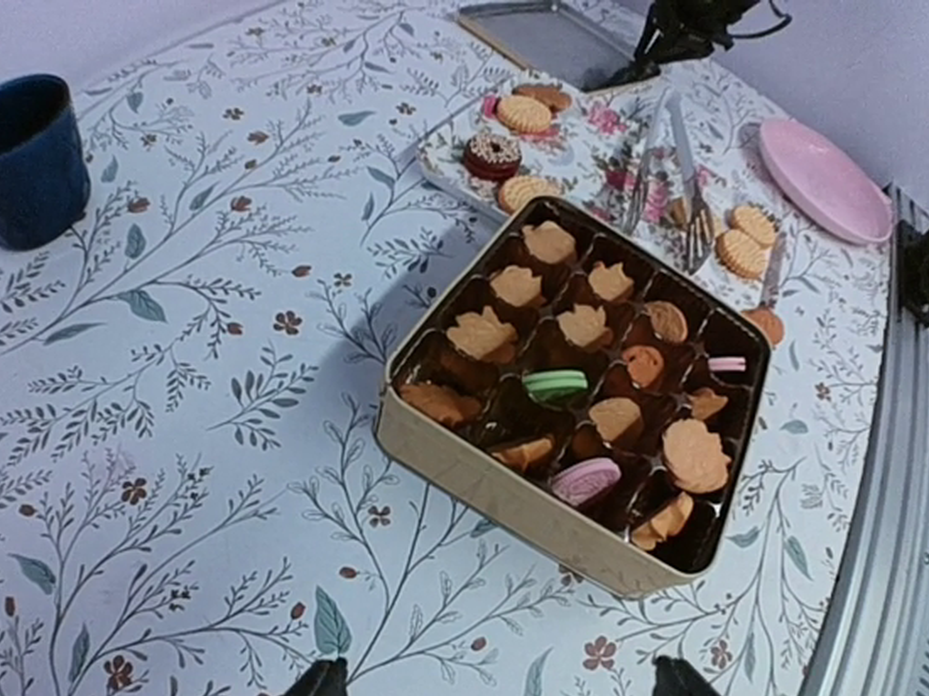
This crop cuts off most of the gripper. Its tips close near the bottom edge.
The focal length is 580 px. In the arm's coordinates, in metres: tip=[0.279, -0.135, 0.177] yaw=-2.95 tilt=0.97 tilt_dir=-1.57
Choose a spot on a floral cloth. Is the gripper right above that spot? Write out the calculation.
Floral cloth: at (191, 522)
Going straight down, the gripper lands at: (398, 683)
Offset right in the image ≈ -0.106 m
Offset up in the image ≈ 0.065 m
Image right, in the arm's axes = (cos(yaw), sin(yaw)) = (cos(-2.95), sin(-2.95)) = (-0.982, -0.190)
Image up, in the arm's axes = (-sin(yaw), cos(yaw)) = (0.190, -0.982)
Move = offset right × image right + offset up × image up = -0.106 × (-0.982, -0.190) + 0.065 × (0.190, -0.982) = (0.116, -0.044) m
Target = tip + move = (0.279, -0.135) + (0.116, -0.044) = (0.395, -0.179) m
Length of the move = √(0.116² + (-0.044)²) = 0.124 m
Lined up (within 0.02 m)? 0.124 ≥ 0.02, so no
